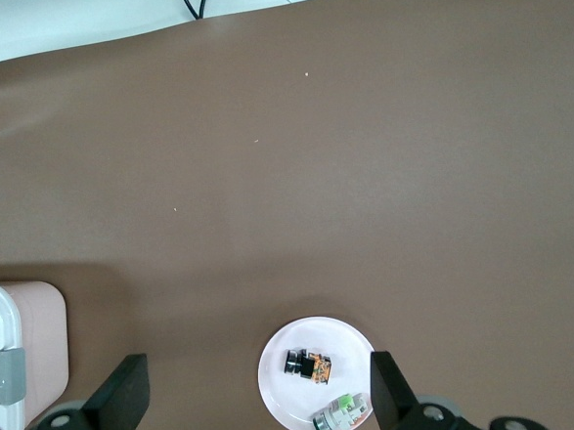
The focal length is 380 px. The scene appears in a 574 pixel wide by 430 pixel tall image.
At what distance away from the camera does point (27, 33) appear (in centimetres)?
61.8

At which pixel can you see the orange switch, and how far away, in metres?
(308, 366), 0.548 metres

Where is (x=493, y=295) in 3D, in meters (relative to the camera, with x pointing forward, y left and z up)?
(0.562, -0.308, -0.121)

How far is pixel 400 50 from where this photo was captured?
577 millimetres

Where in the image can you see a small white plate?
(289, 402)

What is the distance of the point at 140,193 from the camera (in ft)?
1.97

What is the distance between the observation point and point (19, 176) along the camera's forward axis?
615mm

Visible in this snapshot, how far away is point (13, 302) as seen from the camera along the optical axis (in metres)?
0.47

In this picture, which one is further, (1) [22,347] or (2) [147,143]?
(2) [147,143]

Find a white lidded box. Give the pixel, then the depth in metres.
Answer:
(8, 357), 0.450 metres

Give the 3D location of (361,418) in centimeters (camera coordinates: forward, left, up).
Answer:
(54.9, -10.9, -30.0)

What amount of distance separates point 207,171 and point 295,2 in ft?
0.97

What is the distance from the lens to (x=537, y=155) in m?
0.56

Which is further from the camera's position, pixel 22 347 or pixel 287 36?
pixel 287 36

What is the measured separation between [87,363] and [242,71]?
52.9 cm

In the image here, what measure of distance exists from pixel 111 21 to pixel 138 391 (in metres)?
0.64

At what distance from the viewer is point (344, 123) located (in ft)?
1.91

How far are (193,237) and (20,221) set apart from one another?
294 mm

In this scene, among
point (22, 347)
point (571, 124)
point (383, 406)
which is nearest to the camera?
point (383, 406)

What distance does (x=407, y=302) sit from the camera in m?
0.57
